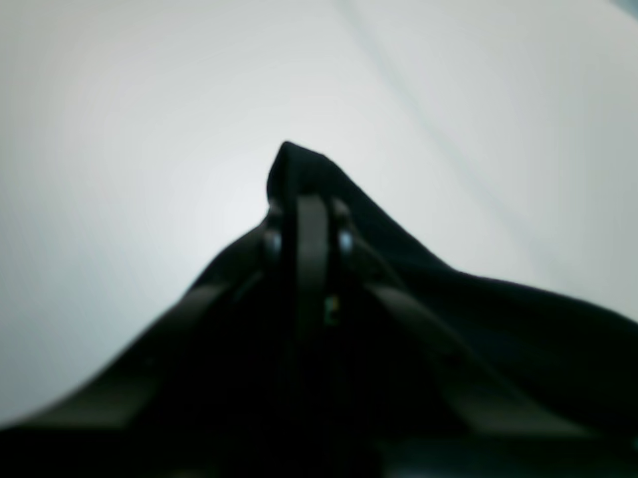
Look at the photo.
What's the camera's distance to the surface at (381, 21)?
It's 26.9 cm away.
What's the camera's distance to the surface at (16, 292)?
It's 15.4 cm away.
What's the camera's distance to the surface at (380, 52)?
It's 25.9 cm away.
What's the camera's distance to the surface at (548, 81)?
It's 29.7 cm away.
